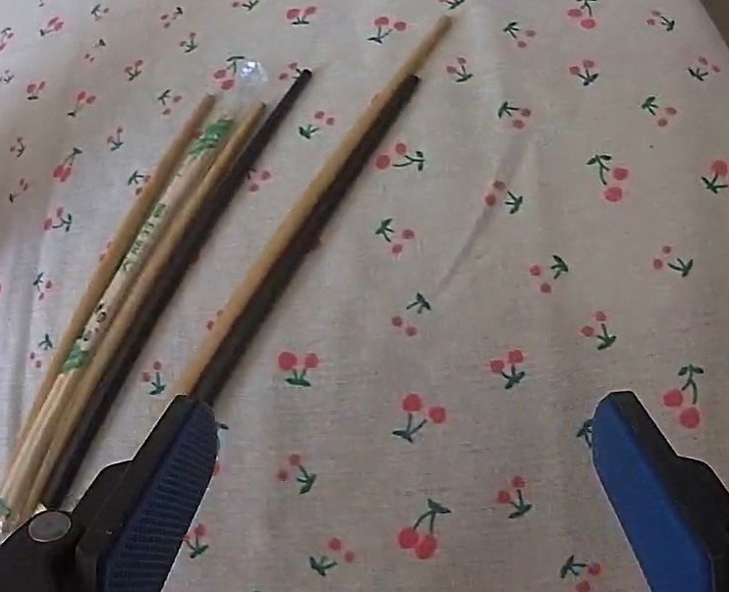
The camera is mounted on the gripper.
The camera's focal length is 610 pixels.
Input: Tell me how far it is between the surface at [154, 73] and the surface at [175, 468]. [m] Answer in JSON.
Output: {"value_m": 0.212}
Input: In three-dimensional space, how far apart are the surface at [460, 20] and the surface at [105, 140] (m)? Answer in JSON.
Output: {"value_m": 0.162}
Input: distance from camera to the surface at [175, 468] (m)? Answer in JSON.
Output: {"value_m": 0.099}
